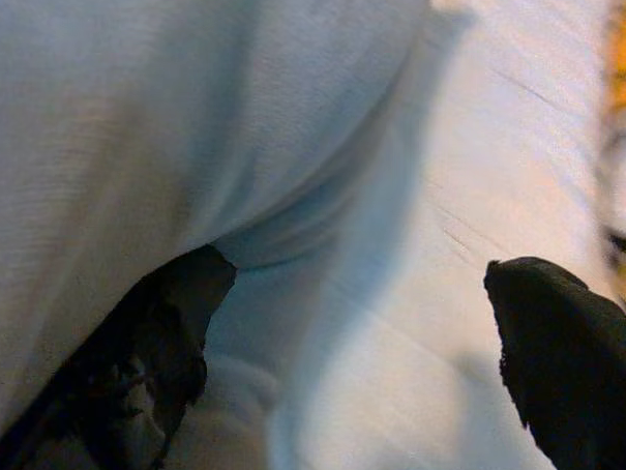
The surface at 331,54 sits 75 mm from the camera.
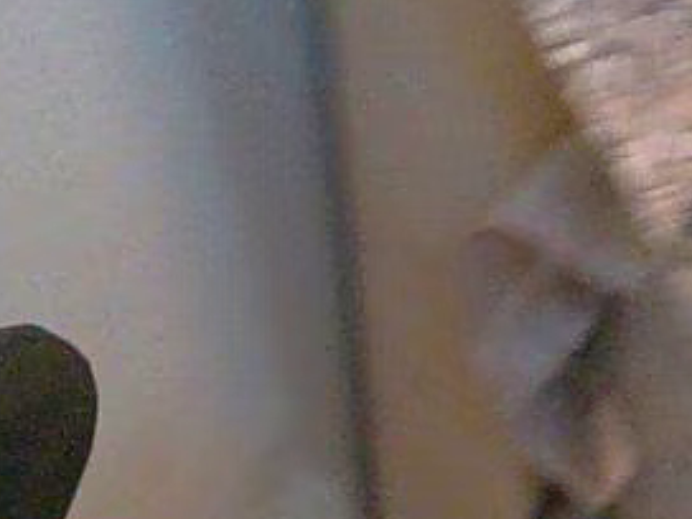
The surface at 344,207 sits 638 mm from the camera.
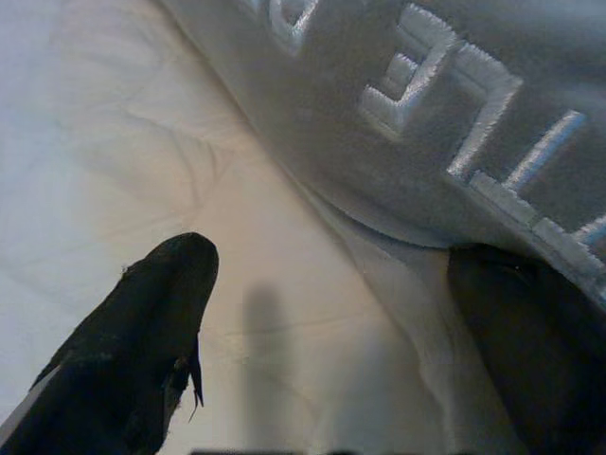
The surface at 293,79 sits 93 mm from the camera.
